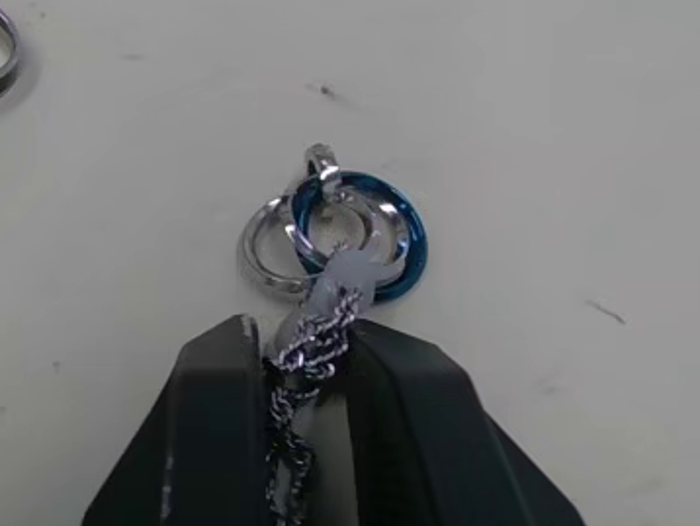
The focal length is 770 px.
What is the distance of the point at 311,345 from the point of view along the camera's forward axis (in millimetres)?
98

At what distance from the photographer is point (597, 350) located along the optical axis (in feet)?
0.362

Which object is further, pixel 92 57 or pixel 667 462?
pixel 92 57

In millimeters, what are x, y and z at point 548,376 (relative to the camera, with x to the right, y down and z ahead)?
(26, 15, 107)

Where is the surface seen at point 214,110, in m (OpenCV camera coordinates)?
(-0.023, -0.025, 0.125)

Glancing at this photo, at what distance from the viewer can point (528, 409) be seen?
4.05 inches

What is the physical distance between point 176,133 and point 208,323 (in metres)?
0.036

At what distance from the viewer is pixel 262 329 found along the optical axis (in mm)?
102

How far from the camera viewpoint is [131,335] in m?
0.099

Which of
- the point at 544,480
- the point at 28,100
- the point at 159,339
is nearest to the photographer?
the point at 544,480

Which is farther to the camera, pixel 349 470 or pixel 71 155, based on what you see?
pixel 71 155

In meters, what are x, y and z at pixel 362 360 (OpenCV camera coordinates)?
(0.001, 0.012, 0.092)

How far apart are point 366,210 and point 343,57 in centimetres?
3.8

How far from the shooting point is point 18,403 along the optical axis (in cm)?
9.1

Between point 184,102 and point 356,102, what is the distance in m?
0.029

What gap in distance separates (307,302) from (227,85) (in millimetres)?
48

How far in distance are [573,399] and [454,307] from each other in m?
0.020

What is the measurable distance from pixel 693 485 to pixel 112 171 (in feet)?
0.297

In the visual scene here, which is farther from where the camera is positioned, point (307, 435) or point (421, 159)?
point (421, 159)

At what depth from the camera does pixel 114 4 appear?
13.7 centimetres

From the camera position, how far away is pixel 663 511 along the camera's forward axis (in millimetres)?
98

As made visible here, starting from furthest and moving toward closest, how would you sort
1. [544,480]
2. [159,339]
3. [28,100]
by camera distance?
[28,100] > [159,339] > [544,480]

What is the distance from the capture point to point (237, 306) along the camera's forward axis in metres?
0.104
